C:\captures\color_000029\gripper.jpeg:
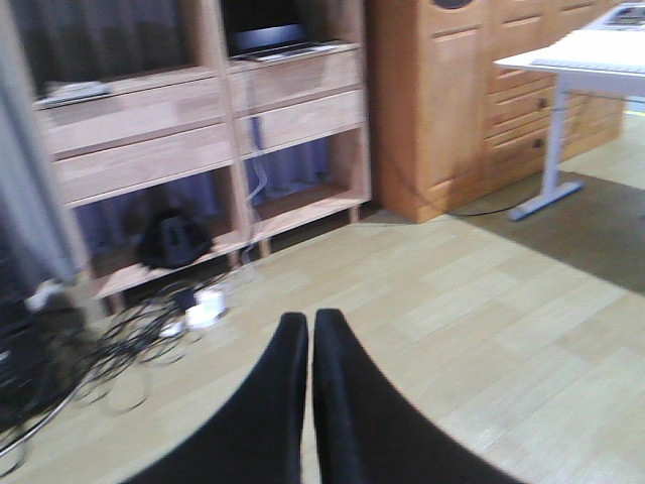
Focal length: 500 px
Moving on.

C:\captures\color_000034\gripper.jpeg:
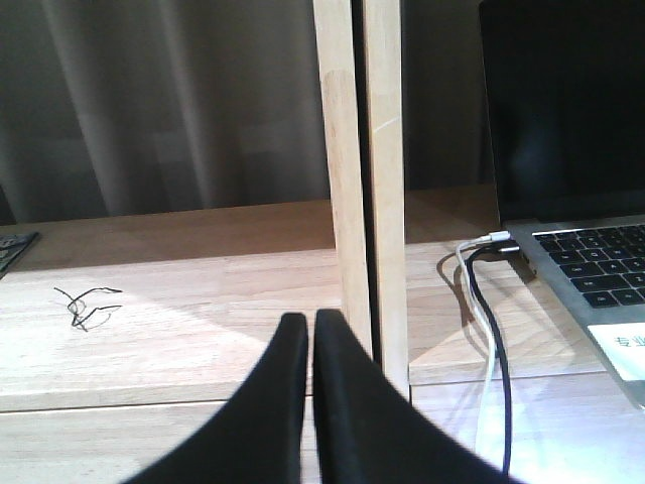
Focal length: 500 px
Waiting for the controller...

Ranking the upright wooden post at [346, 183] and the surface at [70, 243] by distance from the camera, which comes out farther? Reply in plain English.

The surface at [70, 243] is the farther one.

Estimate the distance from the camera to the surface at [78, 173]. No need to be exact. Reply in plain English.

The surface at [78, 173] sits about 69cm away.

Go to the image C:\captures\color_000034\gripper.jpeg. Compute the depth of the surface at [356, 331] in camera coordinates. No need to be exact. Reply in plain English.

32cm.

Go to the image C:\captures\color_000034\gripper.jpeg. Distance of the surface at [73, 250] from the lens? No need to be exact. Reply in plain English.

The camera is 56cm from the surface at [73, 250].

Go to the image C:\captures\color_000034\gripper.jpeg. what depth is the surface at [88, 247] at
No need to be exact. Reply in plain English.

Close to 56cm.

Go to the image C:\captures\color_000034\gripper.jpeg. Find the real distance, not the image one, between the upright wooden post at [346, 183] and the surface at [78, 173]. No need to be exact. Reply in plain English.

It's about 53cm.

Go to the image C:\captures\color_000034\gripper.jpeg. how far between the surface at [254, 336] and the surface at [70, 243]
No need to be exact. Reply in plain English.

Roughly 31cm in a straight line.

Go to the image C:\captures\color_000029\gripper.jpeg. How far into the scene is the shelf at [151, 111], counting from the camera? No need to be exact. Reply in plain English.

About 151cm.

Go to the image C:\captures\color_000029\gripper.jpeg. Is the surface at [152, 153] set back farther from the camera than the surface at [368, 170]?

no

